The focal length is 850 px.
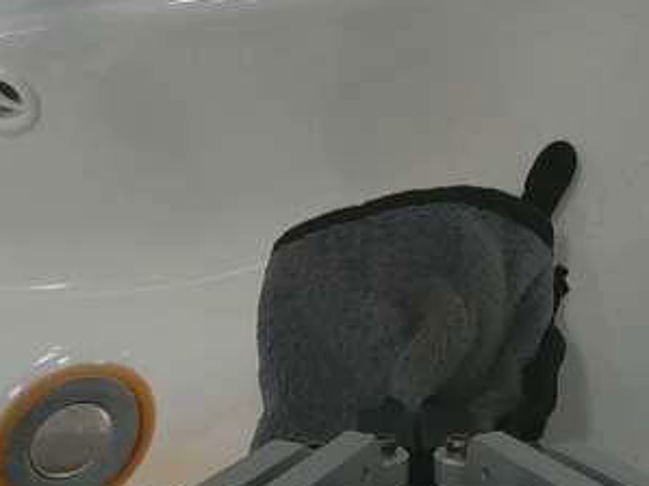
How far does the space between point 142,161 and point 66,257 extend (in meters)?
0.061

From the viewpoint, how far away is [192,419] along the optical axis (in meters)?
0.331

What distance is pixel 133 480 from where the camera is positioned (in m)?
0.323

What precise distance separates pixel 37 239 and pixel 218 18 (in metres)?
0.131

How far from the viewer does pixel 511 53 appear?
0.882ft

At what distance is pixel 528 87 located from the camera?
0.888 feet

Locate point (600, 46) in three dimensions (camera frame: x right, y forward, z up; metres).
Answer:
(0.082, 0.248, 0.059)

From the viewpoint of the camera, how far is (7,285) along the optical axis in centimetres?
36.9

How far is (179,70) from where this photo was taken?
302 mm

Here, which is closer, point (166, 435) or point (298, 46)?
point (298, 46)

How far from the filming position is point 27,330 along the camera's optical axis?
1.216 feet

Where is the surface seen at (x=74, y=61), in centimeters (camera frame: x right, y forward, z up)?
(-8.9, 30.7, 6.5)

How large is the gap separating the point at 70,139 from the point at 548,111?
178 millimetres

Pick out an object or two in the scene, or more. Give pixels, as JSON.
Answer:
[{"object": "dark grey towel", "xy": [409, 322]}]

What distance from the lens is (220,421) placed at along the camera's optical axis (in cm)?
32.7

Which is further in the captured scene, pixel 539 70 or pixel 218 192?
pixel 218 192

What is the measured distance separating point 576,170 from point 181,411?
0.176 metres
